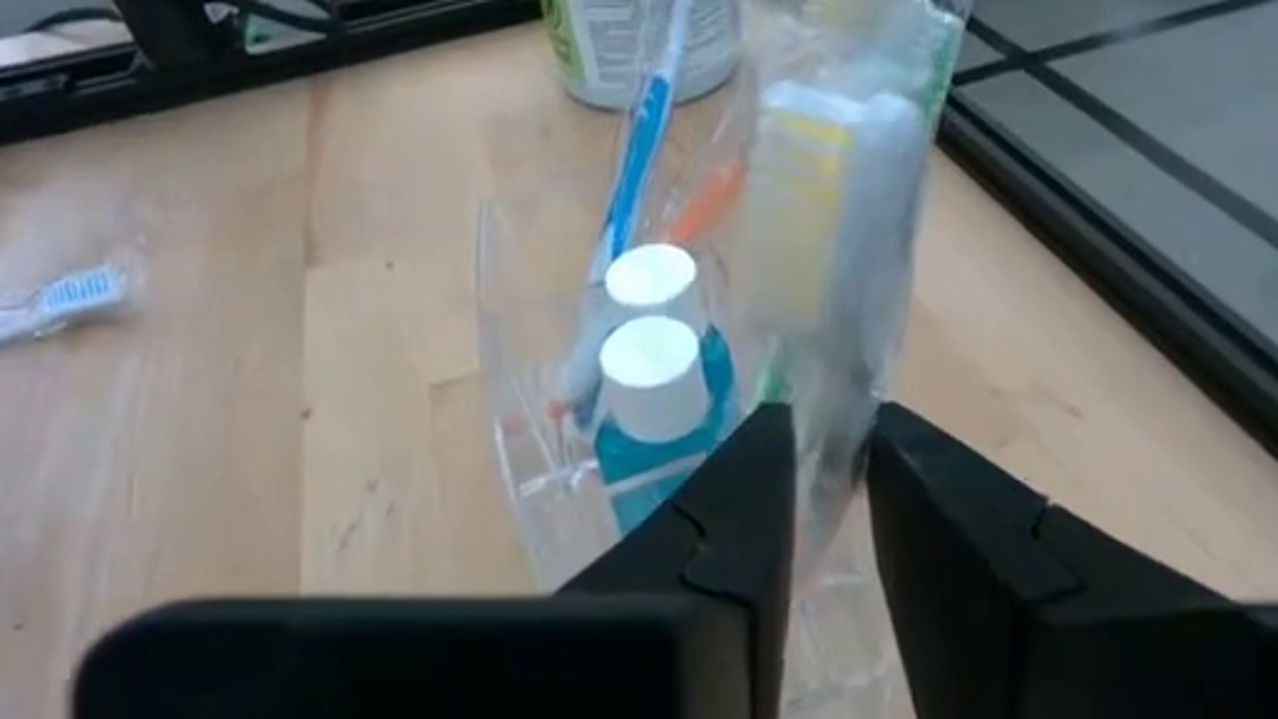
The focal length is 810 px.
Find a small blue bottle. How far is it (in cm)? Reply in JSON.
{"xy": [660, 431], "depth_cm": 18.0}
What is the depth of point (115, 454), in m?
0.293
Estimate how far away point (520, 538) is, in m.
0.256
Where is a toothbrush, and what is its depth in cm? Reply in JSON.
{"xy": [85, 292], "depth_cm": 34.6}
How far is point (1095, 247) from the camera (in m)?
0.312
